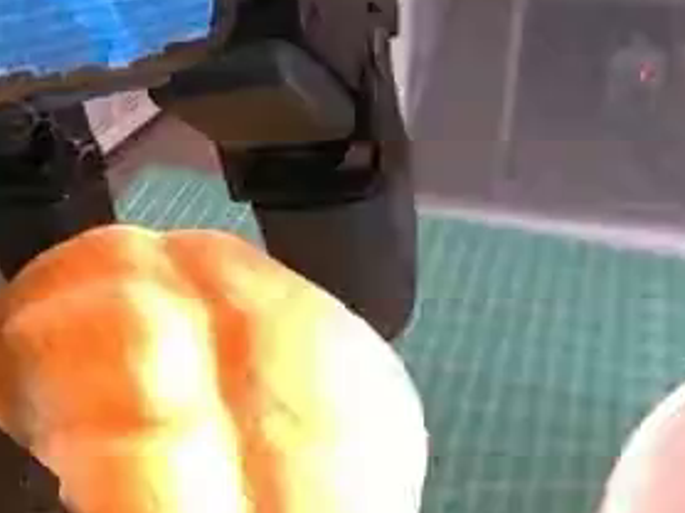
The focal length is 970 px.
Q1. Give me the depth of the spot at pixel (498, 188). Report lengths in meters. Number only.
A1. 1.53

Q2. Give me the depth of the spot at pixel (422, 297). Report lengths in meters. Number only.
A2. 0.43

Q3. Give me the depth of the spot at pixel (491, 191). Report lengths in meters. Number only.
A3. 1.54

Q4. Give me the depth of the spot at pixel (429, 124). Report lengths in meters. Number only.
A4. 1.50

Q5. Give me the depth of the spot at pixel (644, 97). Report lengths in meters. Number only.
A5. 1.39

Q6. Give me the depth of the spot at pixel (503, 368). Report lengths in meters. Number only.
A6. 0.40

